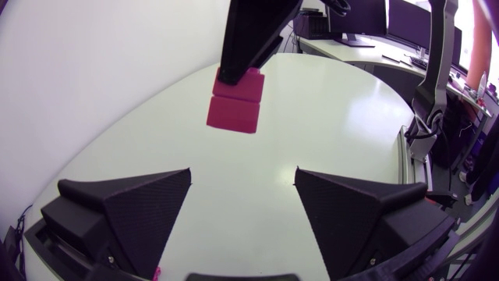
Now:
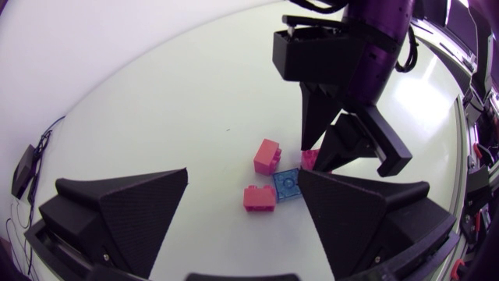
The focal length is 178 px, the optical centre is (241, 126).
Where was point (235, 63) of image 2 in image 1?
[137, 173]
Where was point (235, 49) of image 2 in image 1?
[141, 153]
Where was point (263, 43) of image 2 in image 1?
[164, 142]
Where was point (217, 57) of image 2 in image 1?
[127, 164]
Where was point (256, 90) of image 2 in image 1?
hidden
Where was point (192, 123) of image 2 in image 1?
hidden
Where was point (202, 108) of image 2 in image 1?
hidden
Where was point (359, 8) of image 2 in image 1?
moved
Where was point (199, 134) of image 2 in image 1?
hidden
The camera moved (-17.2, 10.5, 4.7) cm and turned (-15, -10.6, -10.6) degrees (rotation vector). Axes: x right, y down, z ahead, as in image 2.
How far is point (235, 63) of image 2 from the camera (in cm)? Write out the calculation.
In image 1: (137, 173)
Lens distortion: too large to triangulate
Depth by eye ≈ 37.3 cm
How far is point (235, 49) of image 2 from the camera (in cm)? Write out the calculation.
In image 1: (141, 153)
Lens distortion: too large to triangulate
Depth by eye ≈ 41.6 cm
